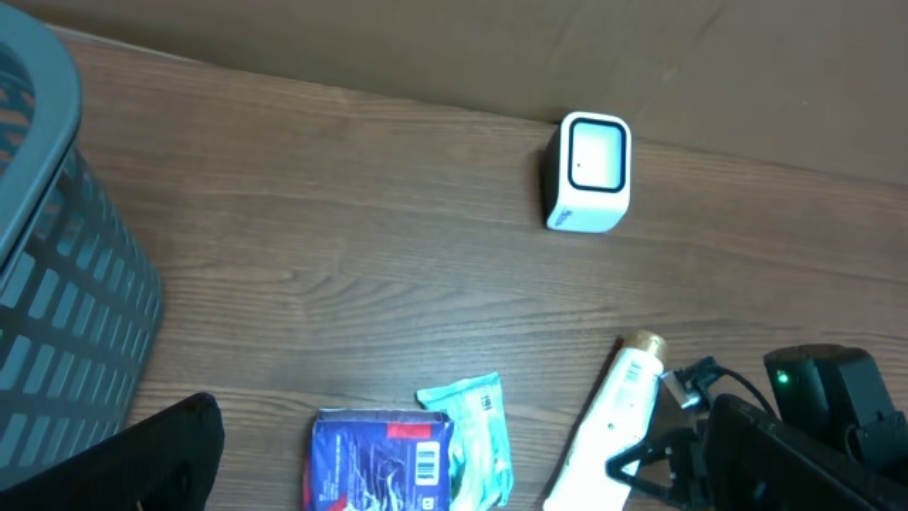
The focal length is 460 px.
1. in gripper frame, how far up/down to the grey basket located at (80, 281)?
67 millimetres down.
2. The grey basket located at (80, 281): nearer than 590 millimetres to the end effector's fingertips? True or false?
True.
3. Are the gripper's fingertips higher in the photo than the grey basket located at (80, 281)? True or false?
False.
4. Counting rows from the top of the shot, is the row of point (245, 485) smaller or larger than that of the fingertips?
Larger.
